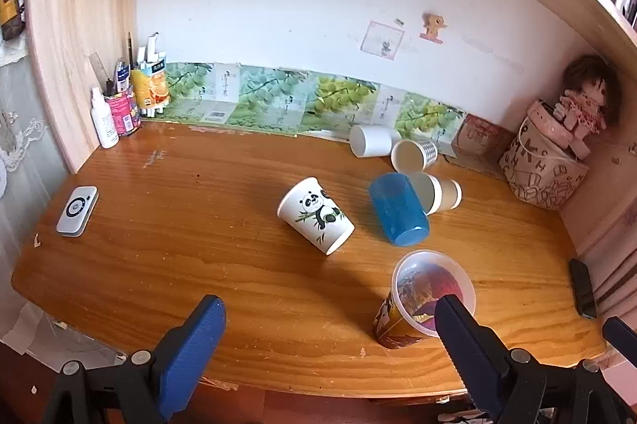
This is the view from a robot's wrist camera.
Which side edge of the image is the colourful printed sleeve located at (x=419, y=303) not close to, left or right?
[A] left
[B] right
[A]

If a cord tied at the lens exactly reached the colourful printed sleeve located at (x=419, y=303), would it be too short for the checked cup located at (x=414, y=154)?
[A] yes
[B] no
[A]

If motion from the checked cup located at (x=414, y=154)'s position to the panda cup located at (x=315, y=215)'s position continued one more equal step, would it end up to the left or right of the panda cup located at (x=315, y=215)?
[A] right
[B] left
[B]

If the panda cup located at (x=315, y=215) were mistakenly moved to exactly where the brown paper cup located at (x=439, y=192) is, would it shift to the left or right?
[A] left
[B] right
[B]

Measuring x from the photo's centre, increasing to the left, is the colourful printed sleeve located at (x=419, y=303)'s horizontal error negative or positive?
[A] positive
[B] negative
[B]

